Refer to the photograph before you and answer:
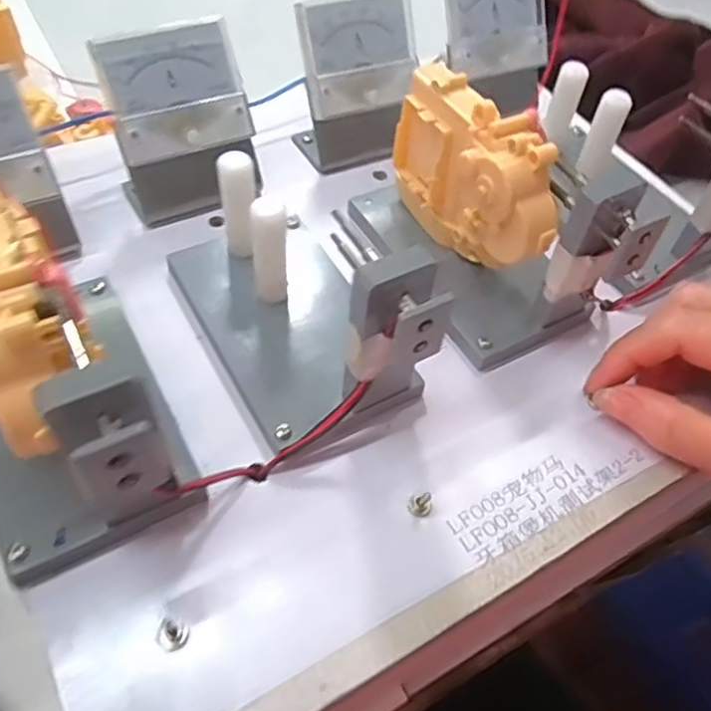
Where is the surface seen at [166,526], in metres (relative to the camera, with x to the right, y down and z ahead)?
(-0.068, 0.062, 0.232)

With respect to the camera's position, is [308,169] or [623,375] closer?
[623,375]

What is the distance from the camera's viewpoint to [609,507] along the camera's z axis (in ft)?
0.829

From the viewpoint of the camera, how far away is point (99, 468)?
0.554 feet

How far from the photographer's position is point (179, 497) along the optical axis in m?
0.226

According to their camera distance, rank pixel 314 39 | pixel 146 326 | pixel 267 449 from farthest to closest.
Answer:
pixel 314 39 → pixel 146 326 → pixel 267 449

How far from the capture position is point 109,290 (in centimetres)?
29.6

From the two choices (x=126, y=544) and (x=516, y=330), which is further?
(x=516, y=330)

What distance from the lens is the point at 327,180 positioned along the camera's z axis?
14.40 inches

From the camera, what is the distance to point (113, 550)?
0.226 meters

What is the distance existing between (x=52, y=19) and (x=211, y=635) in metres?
0.573

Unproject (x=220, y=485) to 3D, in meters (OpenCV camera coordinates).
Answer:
(-0.051, 0.050, 0.246)

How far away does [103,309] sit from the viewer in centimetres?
28.8

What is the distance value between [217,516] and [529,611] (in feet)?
0.509

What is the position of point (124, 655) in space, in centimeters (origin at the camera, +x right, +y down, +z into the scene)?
(-7.4, 9.7, 20.7)

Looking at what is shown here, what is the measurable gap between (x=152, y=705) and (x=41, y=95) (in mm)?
419

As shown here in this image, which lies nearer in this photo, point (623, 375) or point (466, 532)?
point (466, 532)

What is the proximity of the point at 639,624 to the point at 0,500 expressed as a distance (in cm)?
79.9

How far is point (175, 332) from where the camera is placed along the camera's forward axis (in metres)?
0.289

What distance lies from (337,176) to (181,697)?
270 mm

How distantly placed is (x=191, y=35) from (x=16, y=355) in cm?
19.4

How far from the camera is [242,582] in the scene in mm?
227

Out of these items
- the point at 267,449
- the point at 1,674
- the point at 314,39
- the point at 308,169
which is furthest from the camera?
the point at 308,169
